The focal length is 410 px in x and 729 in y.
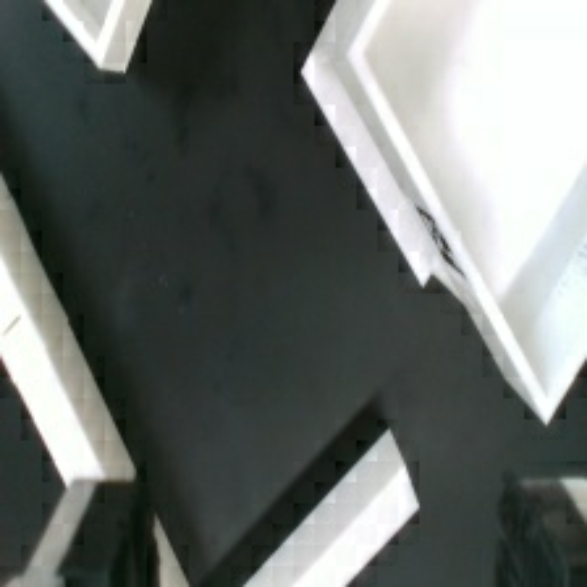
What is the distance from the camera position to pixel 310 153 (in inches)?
10.16

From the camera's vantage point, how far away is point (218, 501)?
0.931 ft

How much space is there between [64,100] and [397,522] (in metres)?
0.248

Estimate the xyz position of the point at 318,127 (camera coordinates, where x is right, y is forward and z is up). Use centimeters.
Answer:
(1.3, 25.6, 5.6)

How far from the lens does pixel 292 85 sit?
0.823 ft

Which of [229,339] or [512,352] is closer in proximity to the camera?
[512,352]

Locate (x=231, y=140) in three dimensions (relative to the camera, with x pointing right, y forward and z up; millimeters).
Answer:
(-40, 251, 51)

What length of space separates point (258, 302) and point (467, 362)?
14.9 cm

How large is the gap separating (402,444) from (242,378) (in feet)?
0.383

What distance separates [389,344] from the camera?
283 millimetres

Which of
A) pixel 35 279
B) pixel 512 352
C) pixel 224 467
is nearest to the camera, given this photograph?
pixel 512 352

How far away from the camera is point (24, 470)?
26.3cm

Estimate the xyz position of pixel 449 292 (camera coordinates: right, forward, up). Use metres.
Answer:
(0.104, 0.283, -0.001)

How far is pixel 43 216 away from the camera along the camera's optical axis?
244 mm

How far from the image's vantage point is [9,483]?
263 mm

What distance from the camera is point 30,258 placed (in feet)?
0.786

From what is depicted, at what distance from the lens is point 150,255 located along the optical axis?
25.5 centimetres

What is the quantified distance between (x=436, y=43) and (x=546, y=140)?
75mm

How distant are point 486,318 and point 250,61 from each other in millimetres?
156

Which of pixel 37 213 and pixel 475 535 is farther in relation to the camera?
pixel 475 535

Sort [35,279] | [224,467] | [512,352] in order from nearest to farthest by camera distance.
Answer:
[512,352] → [35,279] → [224,467]

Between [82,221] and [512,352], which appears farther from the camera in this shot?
[82,221]

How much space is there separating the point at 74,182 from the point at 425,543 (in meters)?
0.275
